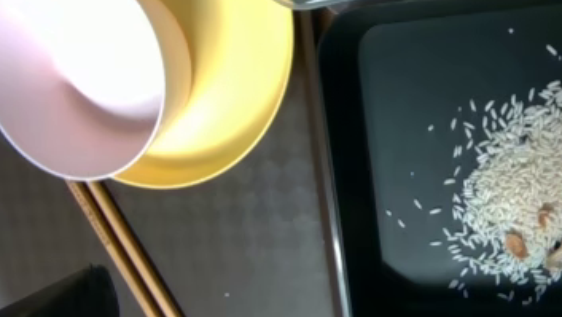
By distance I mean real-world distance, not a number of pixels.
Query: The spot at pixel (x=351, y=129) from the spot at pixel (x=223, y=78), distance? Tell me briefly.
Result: That's roughly 8.5cm.
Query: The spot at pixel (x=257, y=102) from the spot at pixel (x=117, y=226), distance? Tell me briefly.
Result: That's roughly 13.7cm.
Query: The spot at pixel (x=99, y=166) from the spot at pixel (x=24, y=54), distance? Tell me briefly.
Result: That's roughly 8.4cm.
